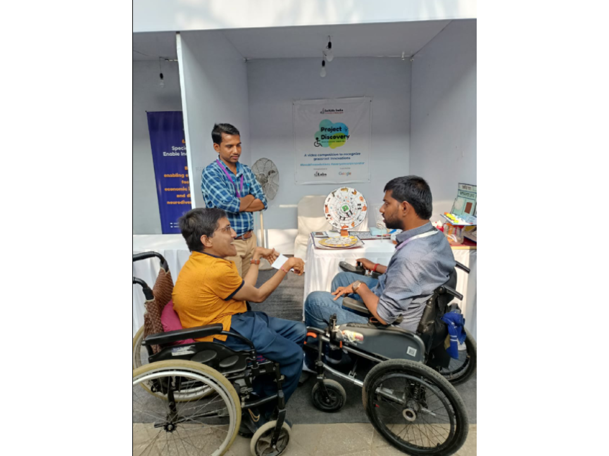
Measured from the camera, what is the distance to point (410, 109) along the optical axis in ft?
16.5

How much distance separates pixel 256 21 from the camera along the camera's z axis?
8.52 ft

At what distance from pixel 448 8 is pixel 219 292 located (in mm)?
2695

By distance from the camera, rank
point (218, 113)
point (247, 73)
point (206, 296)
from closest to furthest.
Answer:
point (206, 296), point (218, 113), point (247, 73)

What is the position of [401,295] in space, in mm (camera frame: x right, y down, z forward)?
(479, 335, 1605)

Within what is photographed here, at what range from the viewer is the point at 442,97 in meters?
3.80

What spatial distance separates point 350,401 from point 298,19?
2826mm

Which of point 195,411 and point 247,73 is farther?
point 247,73

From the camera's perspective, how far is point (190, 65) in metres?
2.77

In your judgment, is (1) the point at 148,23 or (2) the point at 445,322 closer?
(2) the point at 445,322

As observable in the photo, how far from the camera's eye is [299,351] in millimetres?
1697

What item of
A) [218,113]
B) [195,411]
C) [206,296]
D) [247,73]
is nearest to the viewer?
[206,296]

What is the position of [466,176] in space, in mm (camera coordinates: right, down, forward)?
(1615, -515, 3230)

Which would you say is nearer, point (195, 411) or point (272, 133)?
point (195, 411)

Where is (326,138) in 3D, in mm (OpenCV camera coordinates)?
(346, -1418, 5121)

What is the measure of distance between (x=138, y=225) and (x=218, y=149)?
3072mm

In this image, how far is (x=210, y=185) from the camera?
7.99ft

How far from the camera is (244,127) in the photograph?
462 centimetres

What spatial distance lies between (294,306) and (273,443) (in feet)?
6.32

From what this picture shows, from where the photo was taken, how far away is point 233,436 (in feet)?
4.78

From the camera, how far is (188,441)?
5.75 feet

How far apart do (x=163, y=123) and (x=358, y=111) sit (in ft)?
9.46

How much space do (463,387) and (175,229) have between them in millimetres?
4114
